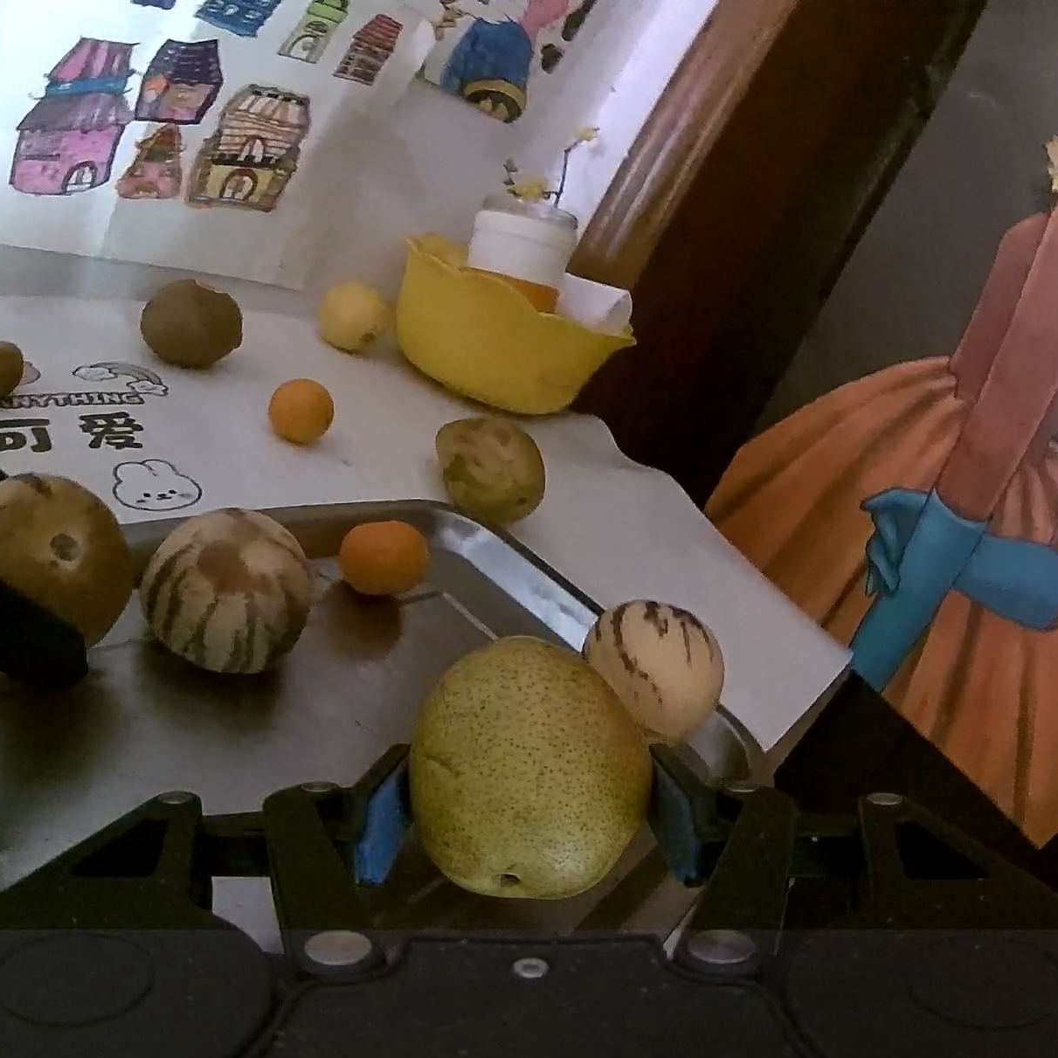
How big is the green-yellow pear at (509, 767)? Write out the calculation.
Physical span ≈ 4.8 cm
Edge pixels: (408, 767), (651, 767)
Apparent span = 651 - 408 = 243 px
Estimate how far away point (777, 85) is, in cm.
46.1
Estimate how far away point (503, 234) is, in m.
0.44
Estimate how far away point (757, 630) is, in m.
0.40
